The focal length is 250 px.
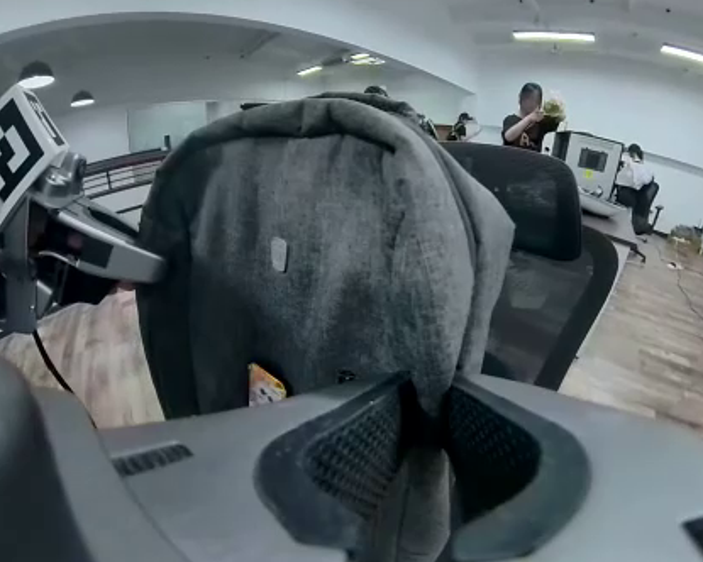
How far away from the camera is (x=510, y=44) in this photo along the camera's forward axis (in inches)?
122.79

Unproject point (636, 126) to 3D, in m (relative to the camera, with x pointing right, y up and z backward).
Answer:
(4.603, 2.606, -2.083)

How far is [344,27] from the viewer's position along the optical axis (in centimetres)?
239.8

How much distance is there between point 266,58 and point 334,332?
8533mm

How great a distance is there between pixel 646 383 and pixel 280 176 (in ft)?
6.426

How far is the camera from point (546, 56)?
2785 mm

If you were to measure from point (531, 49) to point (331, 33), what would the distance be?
3989 mm

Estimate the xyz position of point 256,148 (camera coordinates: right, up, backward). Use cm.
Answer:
(-7.2, 9.2, -17.3)

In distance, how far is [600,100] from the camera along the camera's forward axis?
7.877ft

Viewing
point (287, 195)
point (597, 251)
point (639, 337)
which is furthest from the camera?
point (639, 337)

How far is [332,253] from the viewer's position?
0.487 ft

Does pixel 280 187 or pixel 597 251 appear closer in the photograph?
pixel 280 187

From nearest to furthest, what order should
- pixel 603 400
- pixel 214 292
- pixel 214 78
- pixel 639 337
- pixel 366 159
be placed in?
pixel 366 159, pixel 214 292, pixel 603 400, pixel 639 337, pixel 214 78

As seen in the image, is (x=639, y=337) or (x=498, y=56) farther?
(x=498, y=56)

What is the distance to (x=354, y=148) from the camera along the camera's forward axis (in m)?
0.132

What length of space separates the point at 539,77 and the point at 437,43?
83.92 inches

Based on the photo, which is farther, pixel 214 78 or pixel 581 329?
pixel 214 78

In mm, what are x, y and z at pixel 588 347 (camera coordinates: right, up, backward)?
(1460, -484, -1165)

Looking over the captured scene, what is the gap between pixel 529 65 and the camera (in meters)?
3.114

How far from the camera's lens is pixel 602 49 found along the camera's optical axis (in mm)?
1888

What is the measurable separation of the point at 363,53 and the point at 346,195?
4237mm

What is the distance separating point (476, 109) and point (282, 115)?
614.3 centimetres

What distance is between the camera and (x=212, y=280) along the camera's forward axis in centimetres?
21.5
